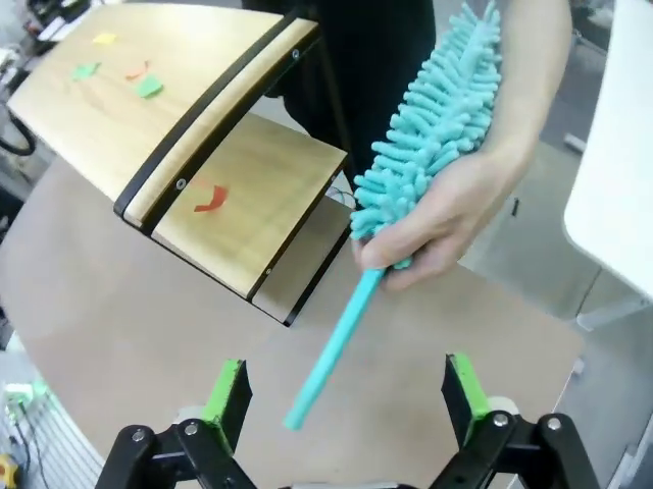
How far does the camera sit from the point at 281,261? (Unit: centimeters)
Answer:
55.6
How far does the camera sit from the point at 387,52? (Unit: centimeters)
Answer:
49.1
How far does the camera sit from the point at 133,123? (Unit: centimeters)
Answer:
24.1
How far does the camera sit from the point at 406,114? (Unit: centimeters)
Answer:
25.3
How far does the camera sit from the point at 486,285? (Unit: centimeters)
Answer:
48.9
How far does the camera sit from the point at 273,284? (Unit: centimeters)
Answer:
54.5
